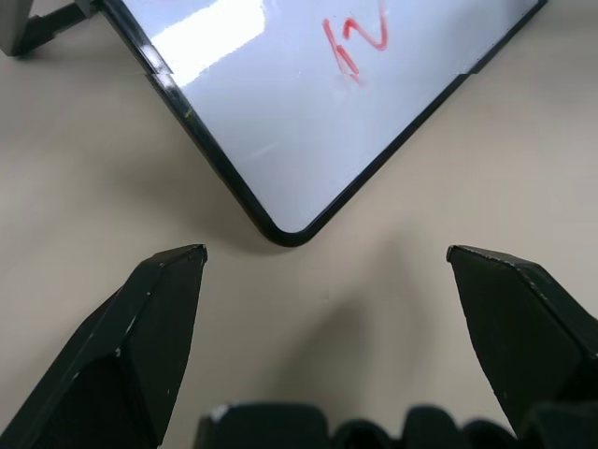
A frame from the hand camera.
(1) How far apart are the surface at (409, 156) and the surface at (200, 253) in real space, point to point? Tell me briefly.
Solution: The real-world distance between the surface at (409, 156) and the surface at (200, 253) is approximately 0.098 metres.
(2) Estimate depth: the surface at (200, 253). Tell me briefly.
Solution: In camera coordinates, the surface at (200, 253) has a depth of 0.096 metres.
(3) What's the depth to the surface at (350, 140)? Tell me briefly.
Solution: The surface at (350, 140) sits 0.137 metres from the camera.
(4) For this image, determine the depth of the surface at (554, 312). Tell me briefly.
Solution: The distance from the camera to the surface at (554, 312) is 0.064 metres.
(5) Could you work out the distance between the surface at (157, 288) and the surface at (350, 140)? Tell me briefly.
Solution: distance from the surface at (157, 288) to the surface at (350, 140) is roughly 0.093 metres
